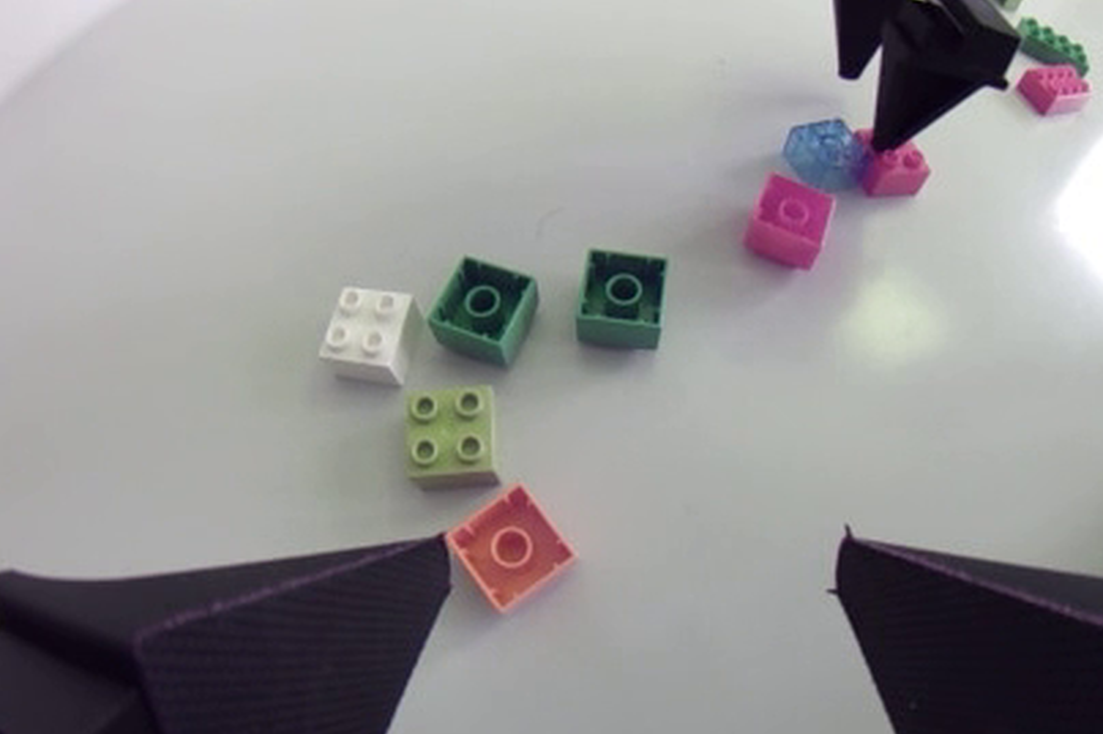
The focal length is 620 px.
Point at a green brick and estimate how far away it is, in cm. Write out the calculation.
Location: (626, 276)
Opposite edges: (582, 296), (661, 305)
Span in the image = √((661 − 582)² + (305 − 296)²) = 80 px
Physical span ≈ 3.1 cm
Depth = focal length × physical span ÷ span in the image = 620 × 3.1 ÷ 80 = 24.0 cm
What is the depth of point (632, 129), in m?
0.291
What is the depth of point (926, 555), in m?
0.084
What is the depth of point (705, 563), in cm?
21.4
